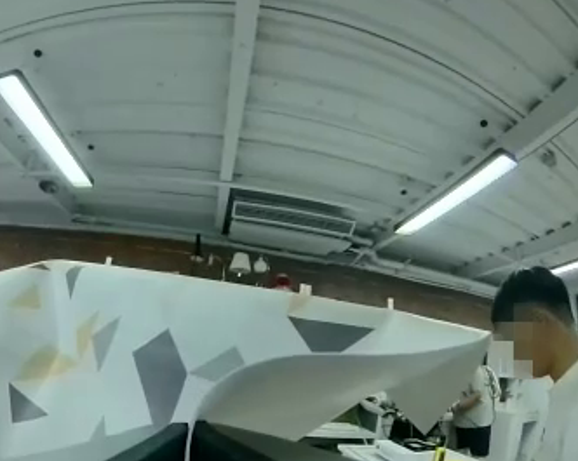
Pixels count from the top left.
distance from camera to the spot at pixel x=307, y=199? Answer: ~263 cm.
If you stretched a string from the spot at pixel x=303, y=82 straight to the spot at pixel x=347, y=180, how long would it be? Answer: ~113 cm.
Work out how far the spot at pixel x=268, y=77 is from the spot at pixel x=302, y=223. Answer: ~148 cm.
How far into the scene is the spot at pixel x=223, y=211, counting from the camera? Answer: ~285 cm.
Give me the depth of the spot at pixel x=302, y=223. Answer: ~286 cm.
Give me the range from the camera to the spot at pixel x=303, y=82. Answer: ~178 cm.
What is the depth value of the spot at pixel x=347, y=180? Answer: ~271 cm.
